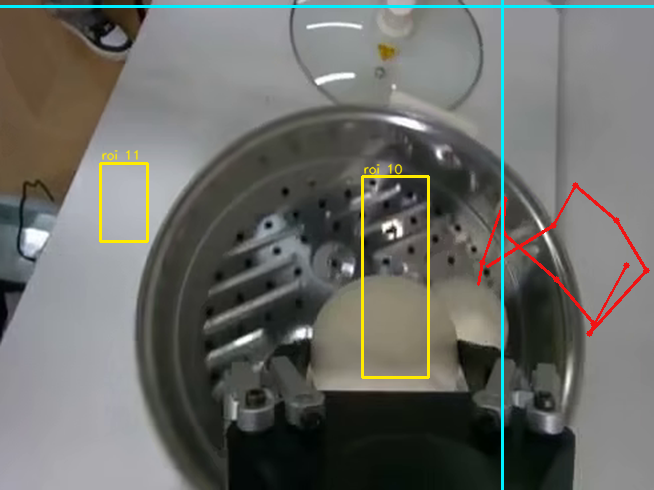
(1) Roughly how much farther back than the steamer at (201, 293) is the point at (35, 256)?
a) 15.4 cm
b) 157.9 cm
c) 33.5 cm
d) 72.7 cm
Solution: d) 72.7 cm
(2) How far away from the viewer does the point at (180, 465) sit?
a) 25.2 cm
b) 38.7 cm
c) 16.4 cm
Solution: a) 25.2 cm
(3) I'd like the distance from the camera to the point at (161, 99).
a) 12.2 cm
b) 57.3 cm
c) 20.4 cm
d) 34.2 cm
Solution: b) 57.3 cm
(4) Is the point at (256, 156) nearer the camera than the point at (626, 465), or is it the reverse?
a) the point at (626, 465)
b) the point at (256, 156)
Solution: b) the point at (256, 156)
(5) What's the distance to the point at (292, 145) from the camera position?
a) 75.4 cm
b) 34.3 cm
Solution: b) 34.3 cm
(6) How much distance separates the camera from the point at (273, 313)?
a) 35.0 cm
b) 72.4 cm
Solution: a) 35.0 cm
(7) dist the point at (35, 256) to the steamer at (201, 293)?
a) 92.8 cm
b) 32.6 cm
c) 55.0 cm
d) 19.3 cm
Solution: a) 92.8 cm
